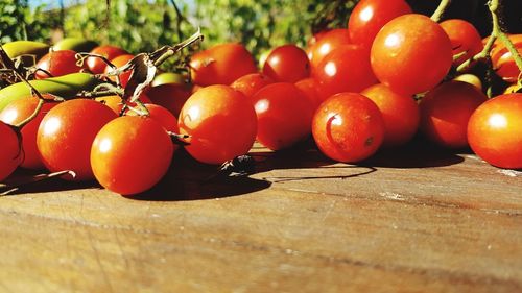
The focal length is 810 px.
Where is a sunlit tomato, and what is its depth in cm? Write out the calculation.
Pixel: (131, 154)
Endpoints: (95, 176), (166, 132)
Apparent size = √((166 - 95)² + (176 - 132)²) = 84 px
Actual size ≈ 2.5 cm
Distance = focal length × actual size / apparent size = 810 × 2.5 / 84 = 24.1 cm
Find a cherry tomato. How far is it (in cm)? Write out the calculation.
Pixel: (71, 136)
Endpoints: (52, 171), (90, 100)
Apparent size = √((90 - 52)² + (171 - 100)²) = 81 px
Actual size ≈ 2.5 cm
Distance = focal length × actual size / apparent size = 810 × 2.5 / 81 = 25.0 cm
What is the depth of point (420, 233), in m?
0.21
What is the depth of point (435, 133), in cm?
29.9
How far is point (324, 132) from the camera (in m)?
0.28
